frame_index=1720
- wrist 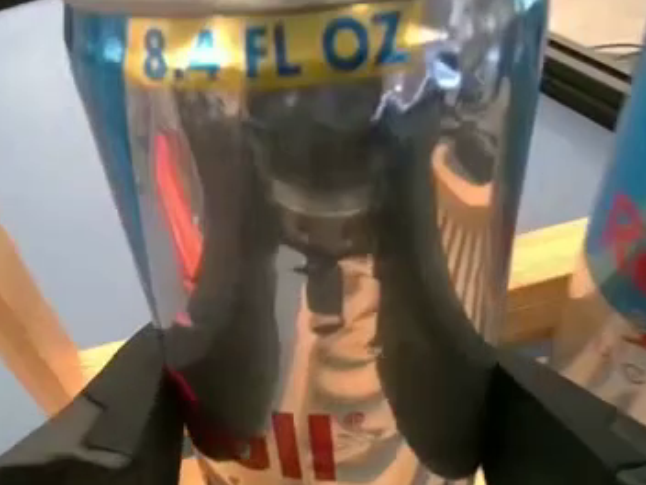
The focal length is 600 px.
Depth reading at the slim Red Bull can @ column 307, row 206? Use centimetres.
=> It's about 7 cm away.
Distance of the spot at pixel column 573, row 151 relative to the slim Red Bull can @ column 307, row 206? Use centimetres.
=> They're about 26 cm apart.
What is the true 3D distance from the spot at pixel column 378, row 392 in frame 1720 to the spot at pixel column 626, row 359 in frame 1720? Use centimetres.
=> Straight line: 7 cm.
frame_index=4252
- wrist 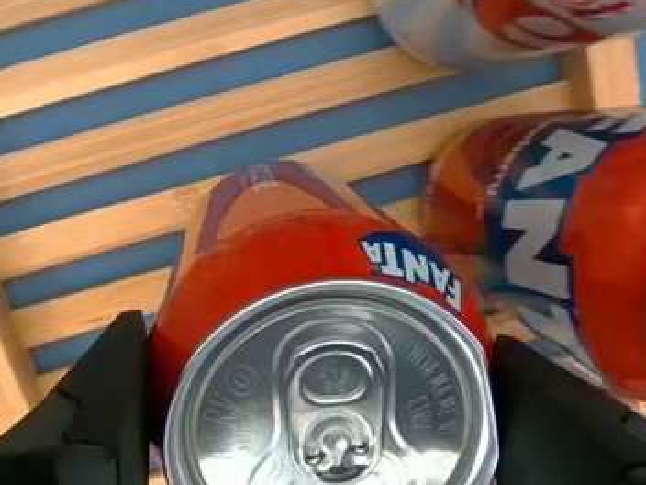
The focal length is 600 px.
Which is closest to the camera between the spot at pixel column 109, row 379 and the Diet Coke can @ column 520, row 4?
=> The closer one is the spot at pixel column 109, row 379.
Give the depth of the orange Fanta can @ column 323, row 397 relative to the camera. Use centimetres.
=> 9 cm from the camera.
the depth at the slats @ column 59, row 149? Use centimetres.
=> 20 cm.
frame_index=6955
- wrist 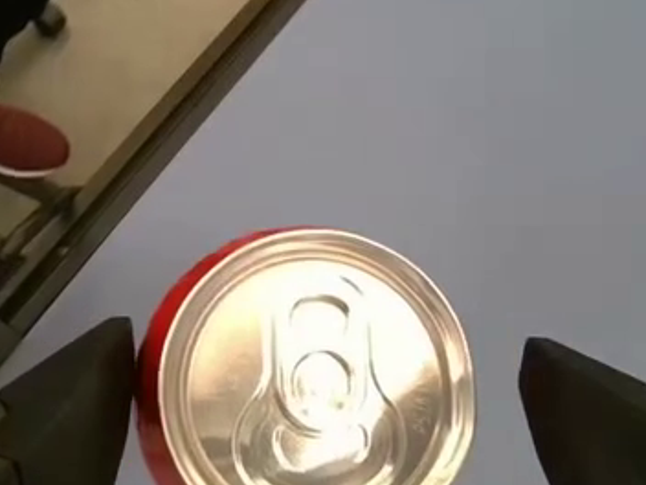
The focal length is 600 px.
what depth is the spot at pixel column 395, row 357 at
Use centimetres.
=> Close to 10 cm.
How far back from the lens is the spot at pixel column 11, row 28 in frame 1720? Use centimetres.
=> Its depth is about 42 cm.
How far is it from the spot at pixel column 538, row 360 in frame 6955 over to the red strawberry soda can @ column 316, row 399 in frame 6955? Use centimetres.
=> I get 4 cm.
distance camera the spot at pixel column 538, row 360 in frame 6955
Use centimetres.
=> The camera is 10 cm from the spot at pixel column 538, row 360 in frame 6955.
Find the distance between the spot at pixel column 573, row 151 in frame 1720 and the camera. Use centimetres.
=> 29 cm.
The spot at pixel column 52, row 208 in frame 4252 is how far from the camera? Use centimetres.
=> About 20 cm.
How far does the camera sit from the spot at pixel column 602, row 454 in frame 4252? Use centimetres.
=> 8 cm.
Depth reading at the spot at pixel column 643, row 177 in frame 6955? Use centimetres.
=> About 31 cm.
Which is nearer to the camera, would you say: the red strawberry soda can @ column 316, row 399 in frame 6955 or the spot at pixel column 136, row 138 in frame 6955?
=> Pretty sure it's the red strawberry soda can @ column 316, row 399 in frame 6955.
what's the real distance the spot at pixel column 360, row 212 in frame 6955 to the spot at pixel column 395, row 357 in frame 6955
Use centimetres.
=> Roughly 17 cm.
